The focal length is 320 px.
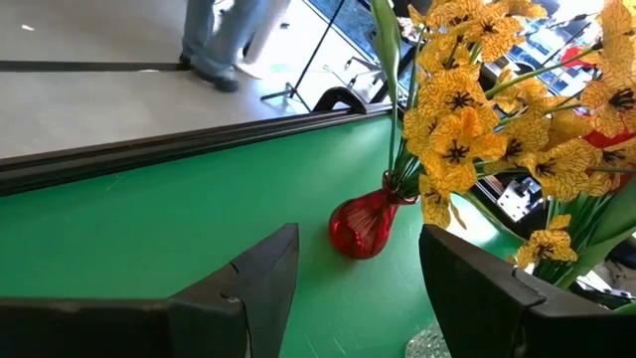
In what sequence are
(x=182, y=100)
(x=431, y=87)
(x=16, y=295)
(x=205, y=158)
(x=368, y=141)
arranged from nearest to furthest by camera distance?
1. (x=431, y=87)
2. (x=16, y=295)
3. (x=205, y=158)
4. (x=368, y=141)
5. (x=182, y=100)

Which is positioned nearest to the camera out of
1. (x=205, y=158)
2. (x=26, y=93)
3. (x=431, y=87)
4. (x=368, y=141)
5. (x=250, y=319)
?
(x=250, y=319)

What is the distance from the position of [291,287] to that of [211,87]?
6.681 feet

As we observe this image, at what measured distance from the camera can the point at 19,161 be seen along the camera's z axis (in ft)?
0.795

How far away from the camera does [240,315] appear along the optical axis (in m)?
0.057

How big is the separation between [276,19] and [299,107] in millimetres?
585

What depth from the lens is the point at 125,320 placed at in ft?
0.112

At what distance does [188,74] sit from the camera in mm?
1908

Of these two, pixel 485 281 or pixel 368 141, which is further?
pixel 368 141

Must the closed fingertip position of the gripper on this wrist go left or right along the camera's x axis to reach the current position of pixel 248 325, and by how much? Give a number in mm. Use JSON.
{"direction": "left", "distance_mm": 24}

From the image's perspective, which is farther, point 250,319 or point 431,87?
point 431,87

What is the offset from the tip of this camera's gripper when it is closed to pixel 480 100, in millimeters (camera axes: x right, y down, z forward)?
(63, -56, 37)

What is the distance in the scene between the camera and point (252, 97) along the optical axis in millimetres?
2078

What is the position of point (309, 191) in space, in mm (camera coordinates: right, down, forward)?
(-15, 11, 404)

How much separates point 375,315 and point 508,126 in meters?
0.233

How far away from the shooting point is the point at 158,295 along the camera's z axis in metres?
0.242

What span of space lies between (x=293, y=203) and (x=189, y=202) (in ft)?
0.383

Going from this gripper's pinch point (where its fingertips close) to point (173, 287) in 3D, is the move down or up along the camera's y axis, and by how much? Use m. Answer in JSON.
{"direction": "down", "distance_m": 0.064}

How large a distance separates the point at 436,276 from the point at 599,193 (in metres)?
0.130

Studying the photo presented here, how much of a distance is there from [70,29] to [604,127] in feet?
7.276

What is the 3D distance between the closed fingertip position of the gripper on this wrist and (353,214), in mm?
233

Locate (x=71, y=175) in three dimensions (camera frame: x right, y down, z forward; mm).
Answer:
(-207, -6, 264)

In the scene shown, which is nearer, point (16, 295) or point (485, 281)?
point (485, 281)

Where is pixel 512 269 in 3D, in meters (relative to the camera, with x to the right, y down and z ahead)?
(0.042, 0.019, 0.071)

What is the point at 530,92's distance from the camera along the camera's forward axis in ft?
0.592

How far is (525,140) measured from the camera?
0.565ft

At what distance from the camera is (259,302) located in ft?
0.223
